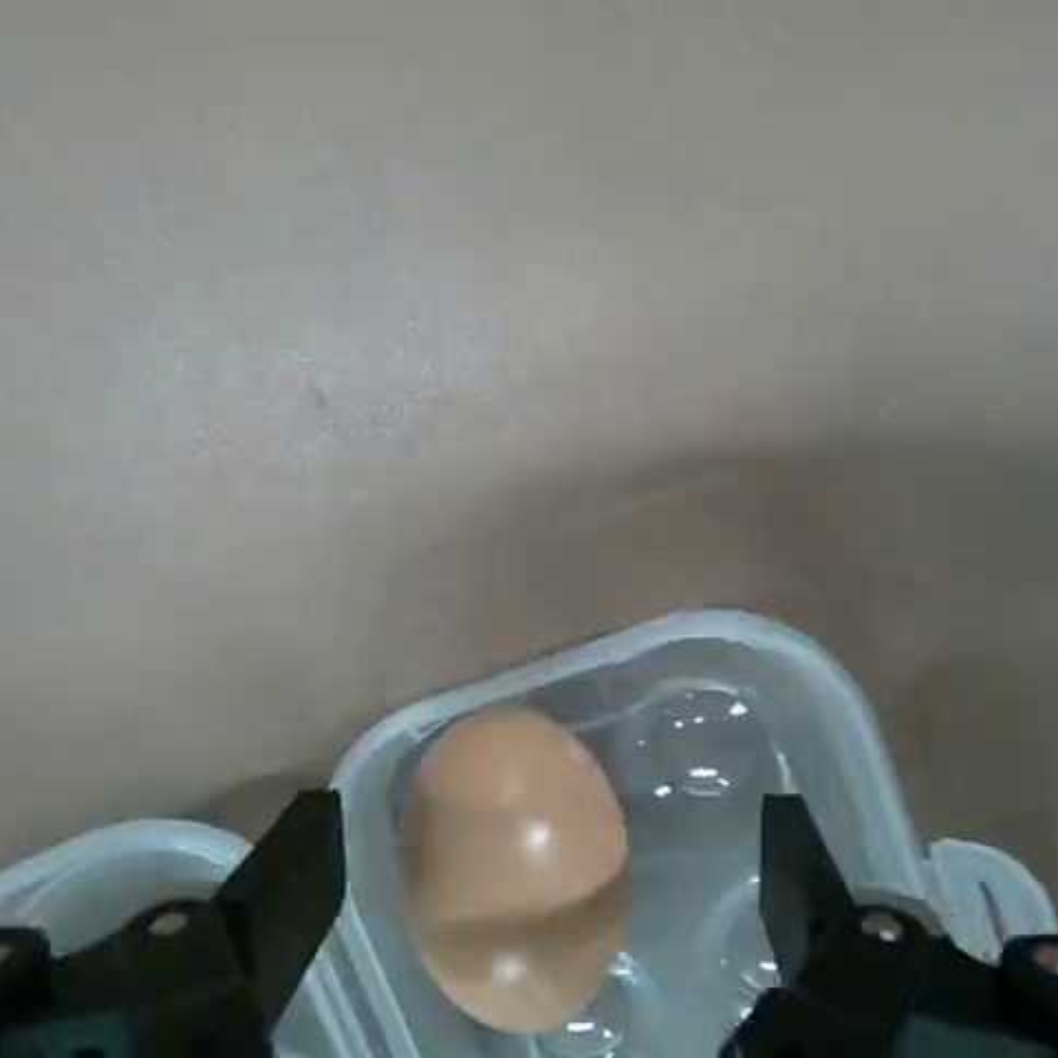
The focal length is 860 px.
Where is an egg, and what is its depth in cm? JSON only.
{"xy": [512, 816], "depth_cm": 14.5}
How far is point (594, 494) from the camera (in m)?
0.175
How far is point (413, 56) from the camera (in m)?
0.168
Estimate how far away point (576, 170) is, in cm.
16.8
